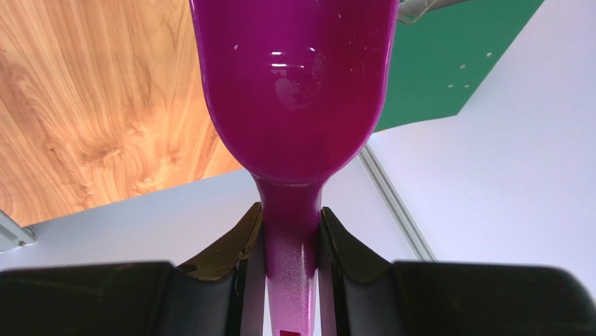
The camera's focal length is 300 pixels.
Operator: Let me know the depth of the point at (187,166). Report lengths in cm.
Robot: 48.3 cm
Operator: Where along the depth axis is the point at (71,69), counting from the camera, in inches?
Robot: 9.3 in
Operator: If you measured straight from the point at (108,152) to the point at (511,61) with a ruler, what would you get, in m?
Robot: 0.636 m
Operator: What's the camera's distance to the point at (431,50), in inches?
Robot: 15.4 in
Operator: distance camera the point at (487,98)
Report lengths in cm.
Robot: 55.8 cm
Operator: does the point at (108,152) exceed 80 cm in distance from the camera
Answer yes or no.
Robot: no
